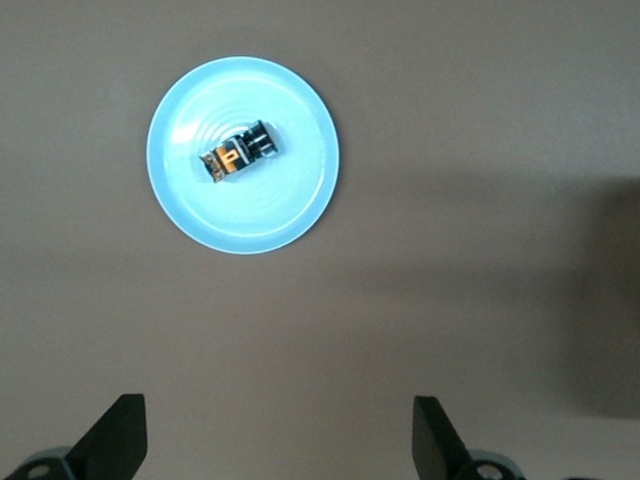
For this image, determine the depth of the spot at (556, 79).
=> about 43.0cm
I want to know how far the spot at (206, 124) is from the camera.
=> about 43.8cm
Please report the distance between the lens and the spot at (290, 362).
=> about 48.9cm
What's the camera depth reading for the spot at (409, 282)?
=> about 47.0cm
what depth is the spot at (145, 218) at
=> about 46.4cm
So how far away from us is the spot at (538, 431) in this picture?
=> about 49.8cm
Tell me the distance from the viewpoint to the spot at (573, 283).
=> about 46.6cm
